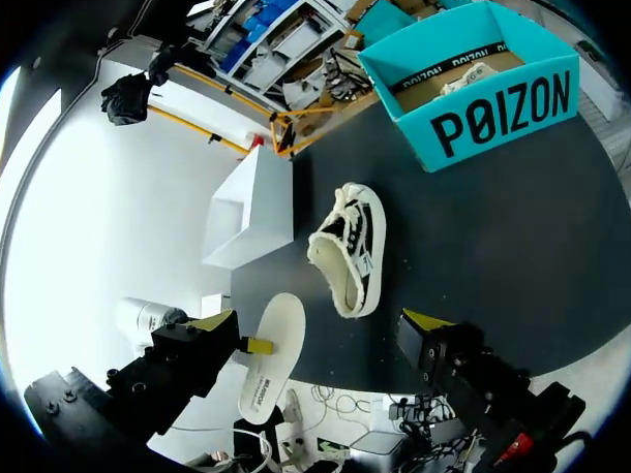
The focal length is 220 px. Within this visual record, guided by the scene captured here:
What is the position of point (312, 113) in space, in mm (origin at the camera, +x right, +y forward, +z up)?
(-33, 2018, 1285)

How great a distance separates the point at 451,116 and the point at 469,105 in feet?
0.111

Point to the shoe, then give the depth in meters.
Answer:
[350, 256], 0.335 meters

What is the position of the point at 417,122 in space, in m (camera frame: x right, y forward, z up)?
(0.142, 0.254, 0.162)

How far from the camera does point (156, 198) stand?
140.9 centimetres

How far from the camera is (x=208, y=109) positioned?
1743mm

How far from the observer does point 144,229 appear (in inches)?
50.63

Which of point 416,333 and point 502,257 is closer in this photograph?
point 416,333

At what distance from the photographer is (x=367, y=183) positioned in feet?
1.526

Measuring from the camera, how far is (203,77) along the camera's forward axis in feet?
4.558

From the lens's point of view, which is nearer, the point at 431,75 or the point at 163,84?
the point at 431,75

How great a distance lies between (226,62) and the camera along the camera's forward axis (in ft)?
5.041

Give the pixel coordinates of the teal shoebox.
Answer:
(474,80)

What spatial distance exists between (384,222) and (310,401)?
1523 mm

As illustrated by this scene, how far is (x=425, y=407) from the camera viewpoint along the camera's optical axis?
25.95 inches

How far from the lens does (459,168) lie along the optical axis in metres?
0.316

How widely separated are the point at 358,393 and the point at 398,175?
125.5 centimetres

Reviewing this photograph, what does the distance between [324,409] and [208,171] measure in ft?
7.225

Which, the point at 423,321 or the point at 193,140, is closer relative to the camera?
the point at 423,321
